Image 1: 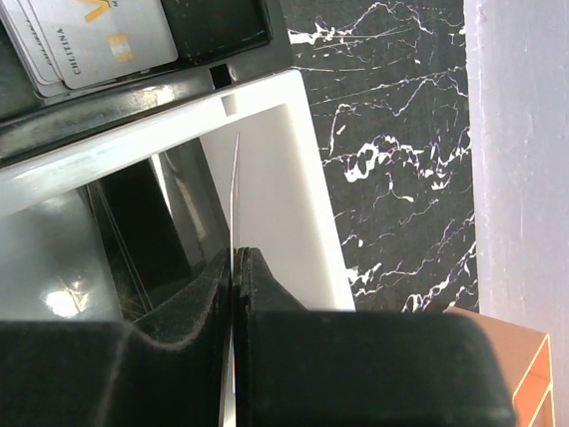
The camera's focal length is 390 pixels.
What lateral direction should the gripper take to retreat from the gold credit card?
right

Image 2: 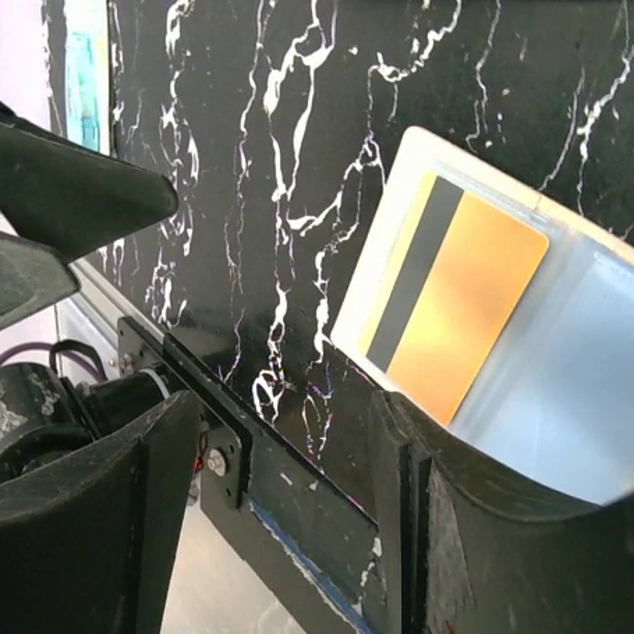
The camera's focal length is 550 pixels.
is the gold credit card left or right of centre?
right

